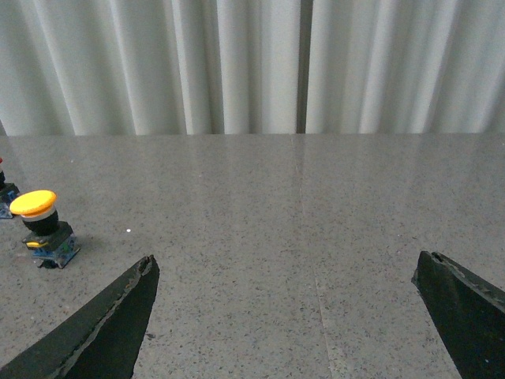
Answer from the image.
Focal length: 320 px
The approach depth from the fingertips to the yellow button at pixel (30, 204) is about 17.1 cm.
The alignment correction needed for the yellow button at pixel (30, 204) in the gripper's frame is 21.8 cm to the left and 8.6 cm down.
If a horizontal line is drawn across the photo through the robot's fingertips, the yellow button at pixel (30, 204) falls above it.
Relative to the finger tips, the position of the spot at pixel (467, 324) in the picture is lower.
